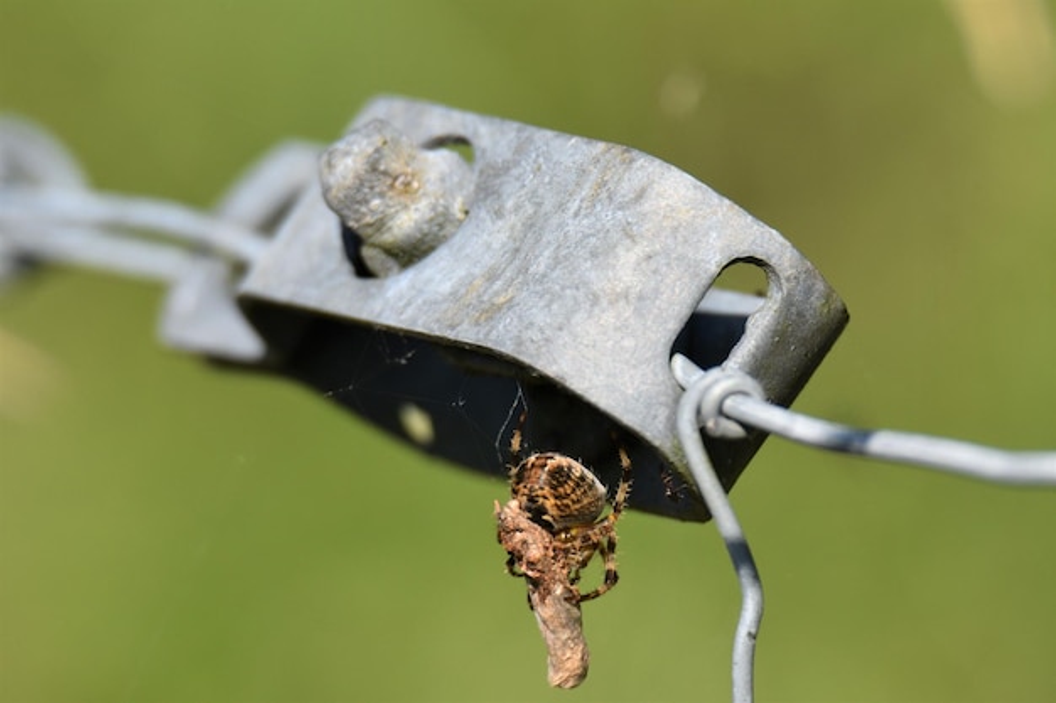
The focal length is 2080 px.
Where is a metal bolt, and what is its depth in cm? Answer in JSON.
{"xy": [395, 194], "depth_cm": 23.9}
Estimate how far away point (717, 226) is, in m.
0.21
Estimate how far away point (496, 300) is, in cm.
21.7
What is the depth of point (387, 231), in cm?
23.8
